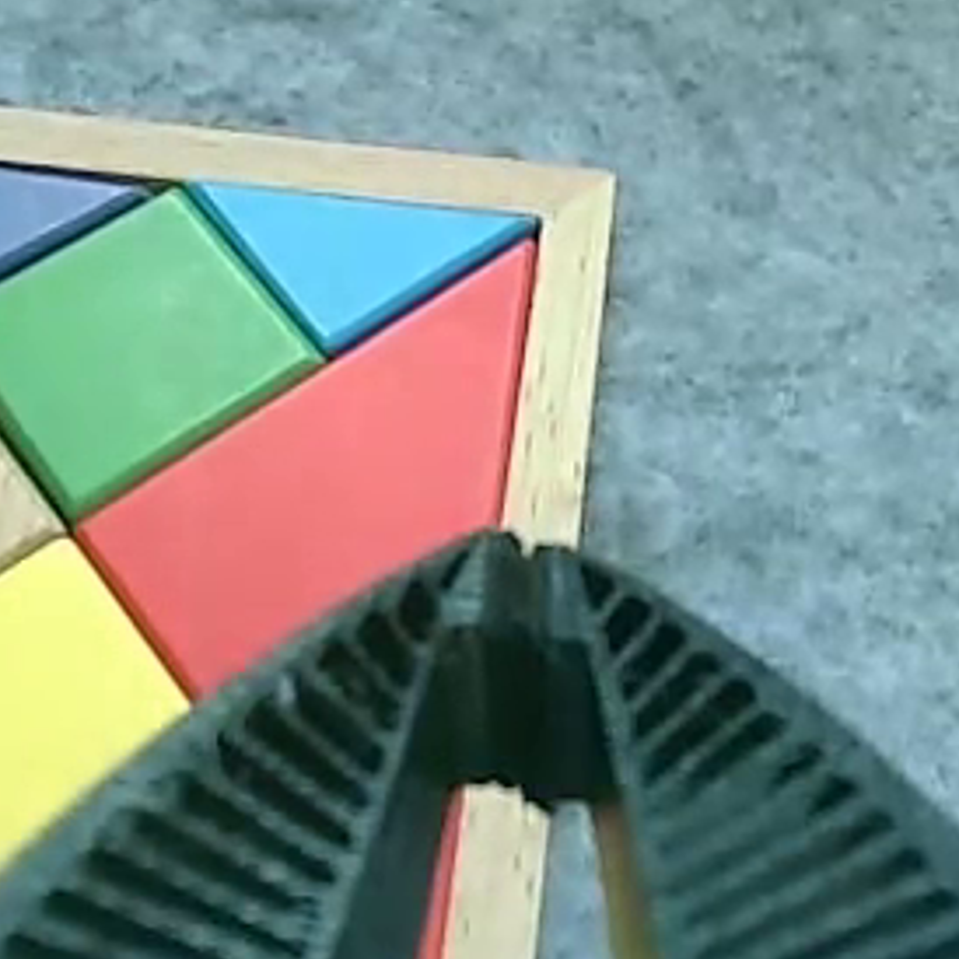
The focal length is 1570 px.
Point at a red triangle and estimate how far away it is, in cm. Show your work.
Position in the image: (341, 470)
Endpoints: (138, 615), (516, 376)
Size in pixels = sqrt((516 - 138)^2 + (615 - 376)^2) = 447 px
Real size: about 5.2 cm
Depth = focal length * real size / size in pixels = 1570 * 5.2 / 447 = 18.3 cm
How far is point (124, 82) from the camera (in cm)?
23.2
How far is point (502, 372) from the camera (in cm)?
19.7
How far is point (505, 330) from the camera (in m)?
0.20
